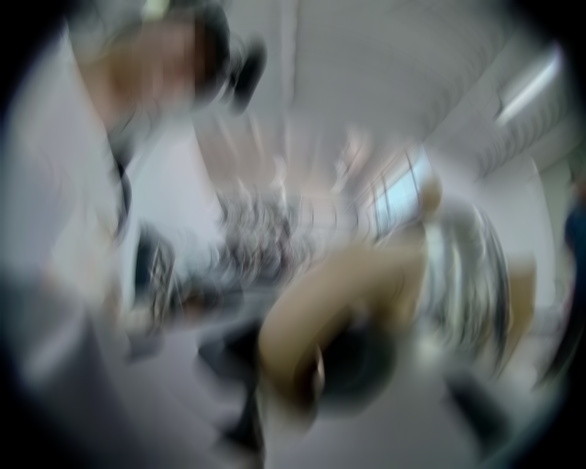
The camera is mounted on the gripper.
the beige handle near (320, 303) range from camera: 0.06 metres
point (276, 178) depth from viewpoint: 6.48 metres
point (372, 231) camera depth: 5.93 metres
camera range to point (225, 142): 4.82 metres
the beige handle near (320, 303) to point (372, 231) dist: 6.87 metres
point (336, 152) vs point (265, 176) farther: point (265, 176)
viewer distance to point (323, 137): 4.58 metres
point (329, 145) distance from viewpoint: 4.89 metres
